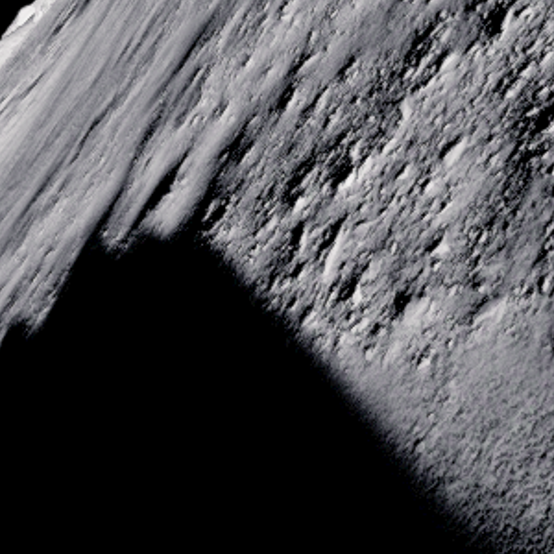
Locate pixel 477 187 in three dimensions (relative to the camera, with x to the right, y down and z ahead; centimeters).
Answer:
(54, -24, 152)

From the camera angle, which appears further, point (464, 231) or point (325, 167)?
point (325, 167)

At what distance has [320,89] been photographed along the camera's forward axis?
2764 millimetres

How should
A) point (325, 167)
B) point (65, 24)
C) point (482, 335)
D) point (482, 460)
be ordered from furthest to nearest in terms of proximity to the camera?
1. point (65, 24)
2. point (325, 167)
3. point (482, 335)
4. point (482, 460)

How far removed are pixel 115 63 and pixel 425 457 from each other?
9225 millimetres

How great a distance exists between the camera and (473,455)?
1.17m

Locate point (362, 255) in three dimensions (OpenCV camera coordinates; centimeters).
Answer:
(28, -7, 184)

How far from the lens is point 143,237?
4.01m

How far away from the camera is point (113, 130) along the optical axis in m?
6.75

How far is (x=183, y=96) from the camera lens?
4867mm

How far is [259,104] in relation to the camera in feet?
11.2

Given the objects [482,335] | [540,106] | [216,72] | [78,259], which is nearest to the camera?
[482,335]

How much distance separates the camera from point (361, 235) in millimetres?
1898

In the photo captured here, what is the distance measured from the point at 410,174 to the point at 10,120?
2125 centimetres

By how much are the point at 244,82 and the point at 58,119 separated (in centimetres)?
909

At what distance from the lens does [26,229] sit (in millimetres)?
7968

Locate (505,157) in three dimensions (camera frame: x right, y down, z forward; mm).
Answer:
(610, -318, 1474)

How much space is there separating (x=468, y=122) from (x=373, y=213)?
422mm

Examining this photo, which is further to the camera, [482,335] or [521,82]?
[521,82]

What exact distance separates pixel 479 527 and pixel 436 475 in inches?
6.1

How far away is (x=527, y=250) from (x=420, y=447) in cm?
50

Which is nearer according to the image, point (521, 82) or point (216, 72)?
point (521, 82)

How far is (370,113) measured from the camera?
223cm
